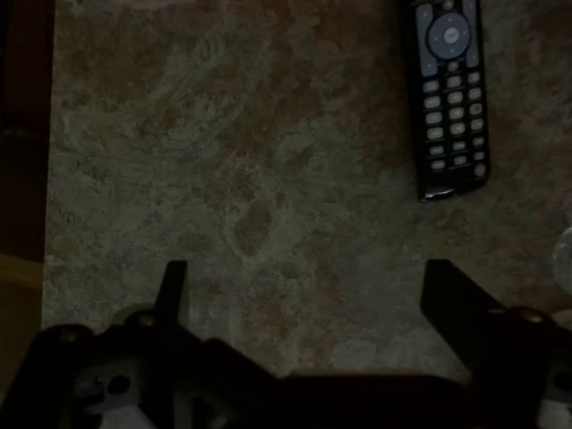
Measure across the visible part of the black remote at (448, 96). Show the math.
Physical size ≈ 4.6 cm
Edge pixels: (409, 100), (485, 94)
Apparent size = √((485 − 409)² + (100 − 94)²) = 76 px
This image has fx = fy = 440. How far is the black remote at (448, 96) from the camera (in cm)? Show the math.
Depth = focal length × physical size / apparent size = 440 × 4.6 / 76 = 26.6 cm
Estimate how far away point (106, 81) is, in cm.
34.0
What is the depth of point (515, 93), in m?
0.28
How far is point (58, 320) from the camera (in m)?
0.41
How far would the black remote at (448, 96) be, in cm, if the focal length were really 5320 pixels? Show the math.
Depth = focal length × physical size / apparent size = 5320 × 4.6 / 76 = 322.0 cm
